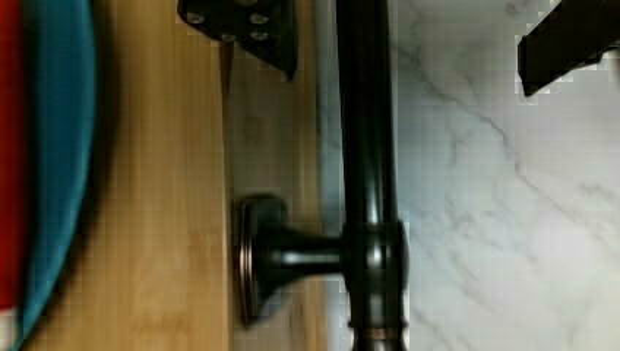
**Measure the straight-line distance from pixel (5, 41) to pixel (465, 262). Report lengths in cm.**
23.5 cm

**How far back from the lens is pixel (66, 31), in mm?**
150 mm

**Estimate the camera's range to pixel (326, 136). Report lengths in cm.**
27.9 cm

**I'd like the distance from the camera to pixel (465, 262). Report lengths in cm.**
25.6 cm

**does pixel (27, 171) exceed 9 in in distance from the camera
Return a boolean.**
False

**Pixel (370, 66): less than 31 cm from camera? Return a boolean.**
True

